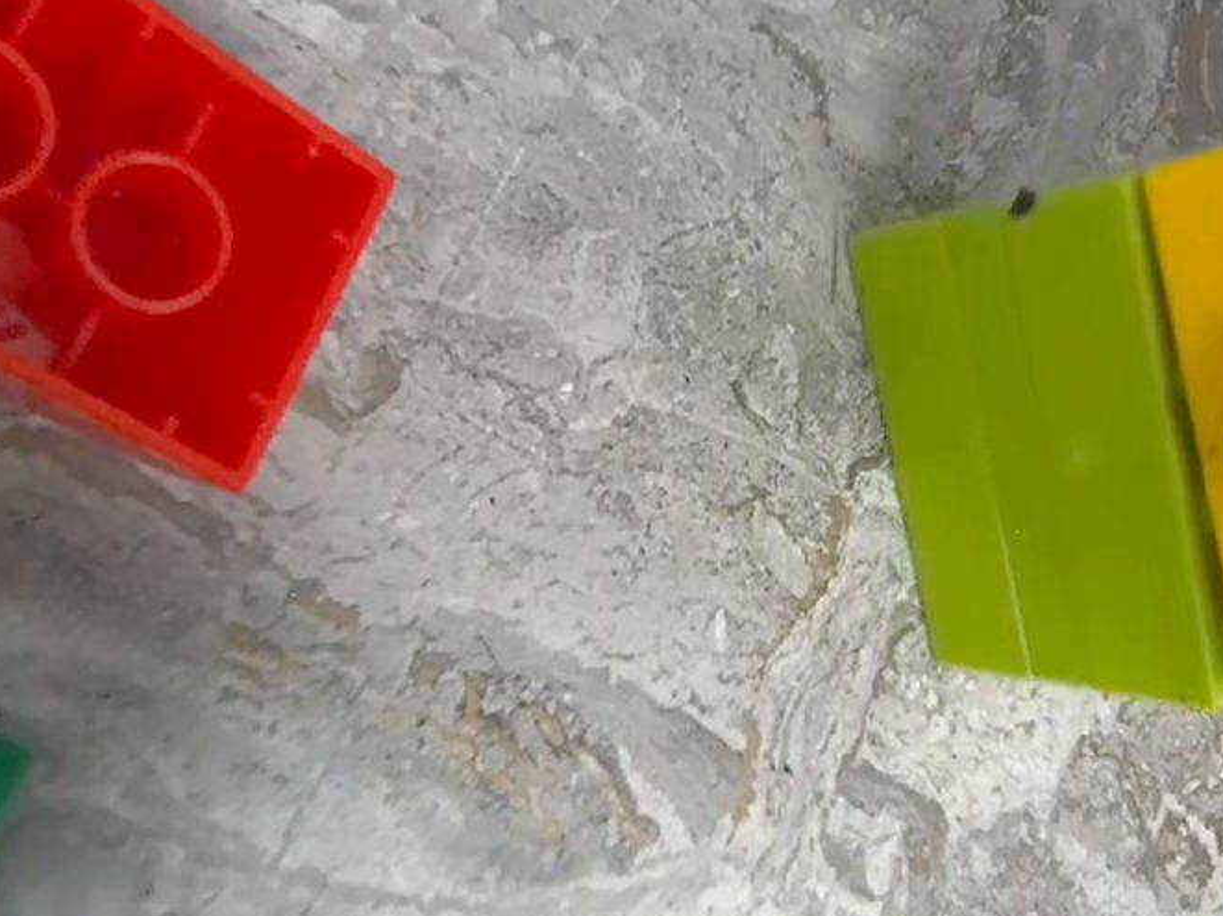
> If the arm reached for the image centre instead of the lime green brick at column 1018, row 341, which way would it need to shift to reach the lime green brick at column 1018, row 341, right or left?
Right.
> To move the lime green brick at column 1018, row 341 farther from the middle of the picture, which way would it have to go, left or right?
Right.
